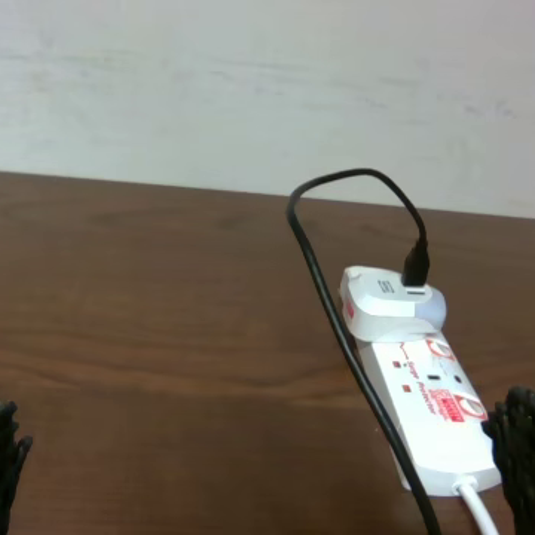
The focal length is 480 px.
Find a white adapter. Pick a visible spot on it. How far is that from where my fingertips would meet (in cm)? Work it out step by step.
Where the fingertips would meet: pixel (241, 442), depth ~ 9.5 cm
White adapter: pixel (393, 314), depth ~ 34.2 cm
Forward = object depth - fingertip depth = 34.2 - 9.5 = 24.7 cm
Right of the fingertips ~ 10.7 cm
Down from the fingertips ~ 0.0 cm
Total distance = sqrt(forward**2 + right**2 + down**2) = sqrt(24.7**2 + 10.7**2 + 0.0**2) = 26.9 cm
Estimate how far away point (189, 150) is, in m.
0.59
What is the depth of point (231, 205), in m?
0.58
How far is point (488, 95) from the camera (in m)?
0.57
